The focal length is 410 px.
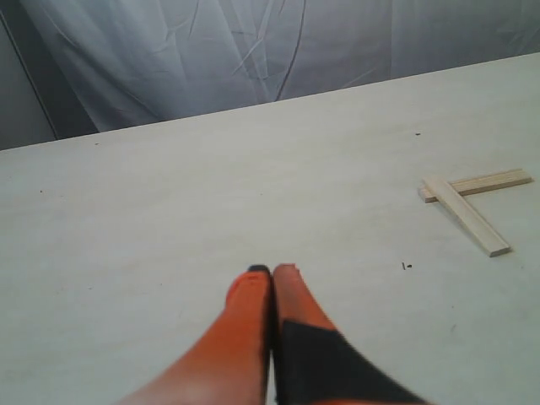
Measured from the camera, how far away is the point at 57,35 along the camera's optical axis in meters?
0.785

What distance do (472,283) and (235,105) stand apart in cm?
59.6

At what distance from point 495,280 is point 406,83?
1.381 feet

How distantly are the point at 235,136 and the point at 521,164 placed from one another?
0.354m

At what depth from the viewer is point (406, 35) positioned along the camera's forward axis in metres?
0.789

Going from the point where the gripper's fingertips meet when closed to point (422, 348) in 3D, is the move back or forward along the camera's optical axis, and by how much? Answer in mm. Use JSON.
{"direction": "forward", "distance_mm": 170}

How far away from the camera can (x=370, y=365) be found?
7.2 cm

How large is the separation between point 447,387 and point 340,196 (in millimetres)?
217

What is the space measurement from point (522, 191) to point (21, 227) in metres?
0.534

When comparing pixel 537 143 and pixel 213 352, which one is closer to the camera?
pixel 213 352

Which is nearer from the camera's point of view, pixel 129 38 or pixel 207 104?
pixel 129 38

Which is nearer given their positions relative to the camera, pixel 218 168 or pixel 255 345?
pixel 255 345

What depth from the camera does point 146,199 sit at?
48.8 centimetres

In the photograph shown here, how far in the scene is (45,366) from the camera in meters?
0.317

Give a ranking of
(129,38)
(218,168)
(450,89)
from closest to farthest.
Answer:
(218,168) < (450,89) < (129,38)

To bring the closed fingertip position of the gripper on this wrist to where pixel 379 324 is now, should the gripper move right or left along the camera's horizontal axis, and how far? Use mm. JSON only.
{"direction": "right", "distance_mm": 81}

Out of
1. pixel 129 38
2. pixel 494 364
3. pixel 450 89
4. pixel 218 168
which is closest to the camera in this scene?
pixel 494 364

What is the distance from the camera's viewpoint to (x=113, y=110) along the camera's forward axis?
0.900 metres

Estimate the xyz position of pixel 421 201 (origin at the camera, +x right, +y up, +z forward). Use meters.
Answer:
(0.155, -0.018, 0.422)

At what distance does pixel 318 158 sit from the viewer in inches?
20.33

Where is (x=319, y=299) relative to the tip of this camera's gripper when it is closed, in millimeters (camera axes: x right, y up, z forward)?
(39, -61, 215)

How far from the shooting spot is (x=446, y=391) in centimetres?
26.4

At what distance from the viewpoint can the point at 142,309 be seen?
0.350 meters

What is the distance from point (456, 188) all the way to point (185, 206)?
0.944 feet

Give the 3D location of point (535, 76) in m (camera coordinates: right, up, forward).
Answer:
(0.408, 0.164, 0.642)

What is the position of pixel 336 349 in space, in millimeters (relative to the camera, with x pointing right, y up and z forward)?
(12, -30, 75)

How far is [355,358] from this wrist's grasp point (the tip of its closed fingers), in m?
0.048
